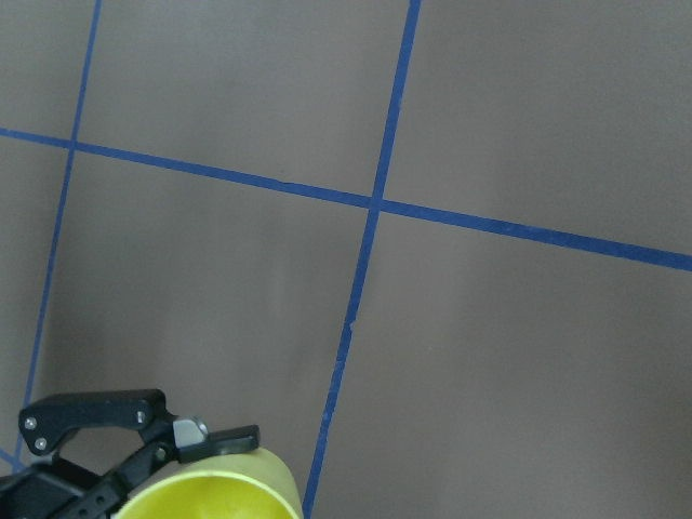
Work out how much farther the point at [483, 437] lies from the camera than the point at [175, 425] does. Reply in plain English. by 10.7 centimeters
distance camera the point at [197, 146]
Reply in plain English. About 51.0 centimeters.
Checking: how far is the point at [398, 420] from my camera right now? Reply in plain English. Its depth is about 40.3 centimeters.
The point at [48, 117] is how far from the camera? Reply in plain English. I'd estimate 62.1 centimeters.
what is distance between the point at [48, 117] and the point at [330, 145]
Reply in plain English. approx 40.6 centimeters
What distance is the point at [330, 145] from the camera at? Reply in plain English. Maybe 44.1 centimeters.
